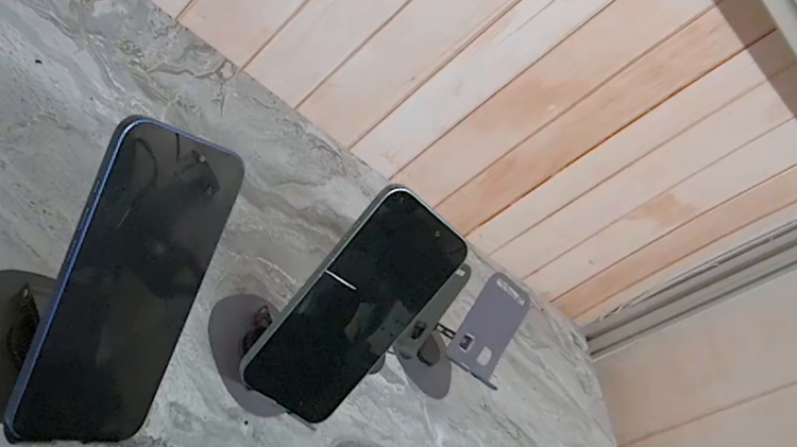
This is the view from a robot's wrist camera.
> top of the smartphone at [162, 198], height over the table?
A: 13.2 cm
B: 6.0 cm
A: 13.2 cm
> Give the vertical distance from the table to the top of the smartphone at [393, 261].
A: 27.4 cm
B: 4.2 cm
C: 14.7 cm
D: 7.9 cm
C: 14.7 cm
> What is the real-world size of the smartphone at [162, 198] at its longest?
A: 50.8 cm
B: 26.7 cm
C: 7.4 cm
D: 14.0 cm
D: 14.0 cm
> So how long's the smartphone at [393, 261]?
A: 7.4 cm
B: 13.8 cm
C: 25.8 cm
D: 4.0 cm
B: 13.8 cm
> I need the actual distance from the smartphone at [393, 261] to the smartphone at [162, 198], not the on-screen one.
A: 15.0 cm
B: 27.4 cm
A: 15.0 cm
